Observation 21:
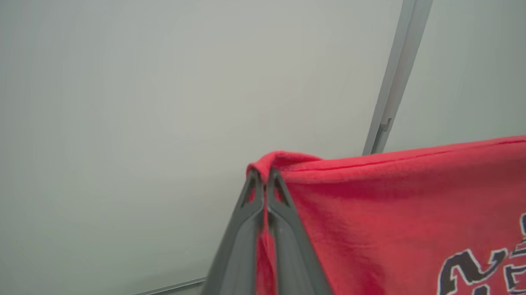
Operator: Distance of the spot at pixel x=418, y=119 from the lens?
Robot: approximately 51.2 centimeters
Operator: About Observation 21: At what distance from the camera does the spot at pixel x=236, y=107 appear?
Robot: approximately 35.1 centimeters
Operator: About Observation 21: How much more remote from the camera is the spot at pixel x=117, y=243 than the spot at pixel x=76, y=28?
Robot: approximately 16.1 centimeters
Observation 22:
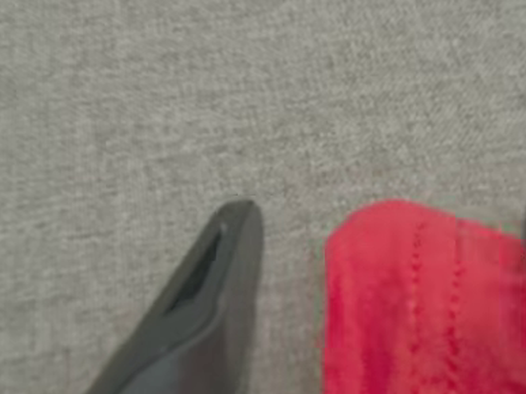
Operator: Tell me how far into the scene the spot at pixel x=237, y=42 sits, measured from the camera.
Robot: approximately 12.1 centimeters
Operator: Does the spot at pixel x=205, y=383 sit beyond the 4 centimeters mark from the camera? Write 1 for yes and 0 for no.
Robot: 1
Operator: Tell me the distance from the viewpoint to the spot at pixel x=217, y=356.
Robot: approximately 8.5 centimeters
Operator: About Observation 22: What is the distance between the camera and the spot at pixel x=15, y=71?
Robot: approximately 12.3 centimeters
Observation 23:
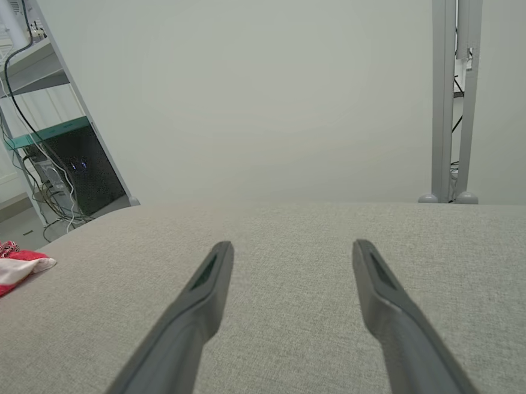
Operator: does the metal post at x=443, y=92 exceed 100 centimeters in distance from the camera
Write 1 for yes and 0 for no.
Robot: 0
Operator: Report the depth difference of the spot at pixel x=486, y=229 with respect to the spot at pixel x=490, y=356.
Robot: approximately 10.8 centimeters
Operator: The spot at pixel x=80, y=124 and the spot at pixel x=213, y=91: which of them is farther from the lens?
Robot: the spot at pixel x=80, y=124
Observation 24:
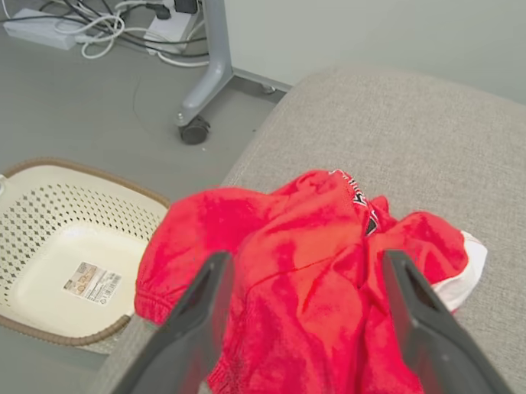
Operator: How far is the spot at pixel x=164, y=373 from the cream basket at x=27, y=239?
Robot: approximately 67.9 centimeters
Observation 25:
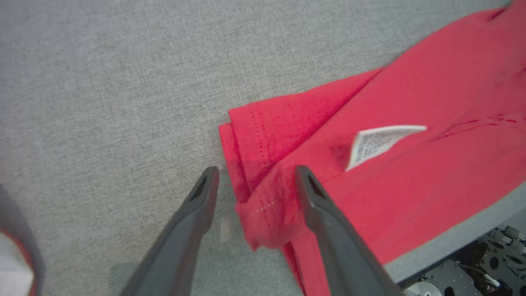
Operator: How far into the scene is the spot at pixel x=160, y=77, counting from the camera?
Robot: approximately 12.2 centimeters
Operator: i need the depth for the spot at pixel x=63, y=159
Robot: approximately 11.3 centimeters
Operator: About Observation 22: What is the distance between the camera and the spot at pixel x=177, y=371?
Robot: approximately 7.9 centimeters
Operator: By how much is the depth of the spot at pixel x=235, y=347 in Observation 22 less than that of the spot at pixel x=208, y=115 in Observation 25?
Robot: 3.5 centimeters
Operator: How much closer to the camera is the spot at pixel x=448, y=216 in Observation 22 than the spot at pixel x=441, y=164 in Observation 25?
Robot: 3.9 centimeters
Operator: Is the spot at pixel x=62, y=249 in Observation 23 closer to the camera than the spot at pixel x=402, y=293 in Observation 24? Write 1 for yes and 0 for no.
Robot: 0
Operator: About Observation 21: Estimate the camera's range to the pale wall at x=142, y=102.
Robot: approximately 30.4 centimeters
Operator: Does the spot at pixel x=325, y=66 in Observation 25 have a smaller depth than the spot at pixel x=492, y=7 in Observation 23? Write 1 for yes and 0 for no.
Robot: 1
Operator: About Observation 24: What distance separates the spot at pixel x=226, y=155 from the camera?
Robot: approximately 82.0 centimeters
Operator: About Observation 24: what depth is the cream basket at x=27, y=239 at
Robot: approximately 64.3 centimeters
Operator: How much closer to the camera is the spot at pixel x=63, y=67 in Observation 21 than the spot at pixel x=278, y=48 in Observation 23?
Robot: 34.5 centimeters
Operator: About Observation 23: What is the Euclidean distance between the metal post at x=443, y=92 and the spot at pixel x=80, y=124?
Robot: approximately 159.3 centimeters
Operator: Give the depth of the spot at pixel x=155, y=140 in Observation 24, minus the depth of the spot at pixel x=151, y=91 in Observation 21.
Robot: 55.6 centimeters
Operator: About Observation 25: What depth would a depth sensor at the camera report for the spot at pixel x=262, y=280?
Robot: approximately 12.7 centimeters
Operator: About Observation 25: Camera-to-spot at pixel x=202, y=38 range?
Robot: approximately 12.7 centimeters
